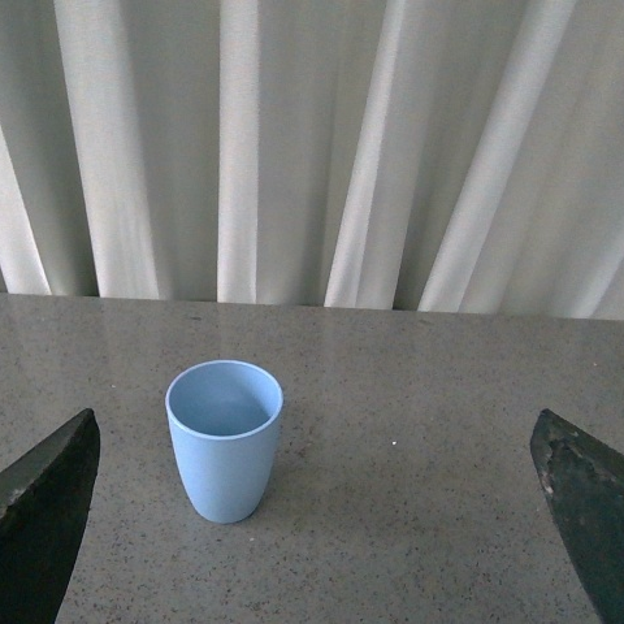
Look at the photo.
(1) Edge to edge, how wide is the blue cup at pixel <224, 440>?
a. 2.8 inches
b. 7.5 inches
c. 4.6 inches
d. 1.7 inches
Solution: a. 2.8 inches
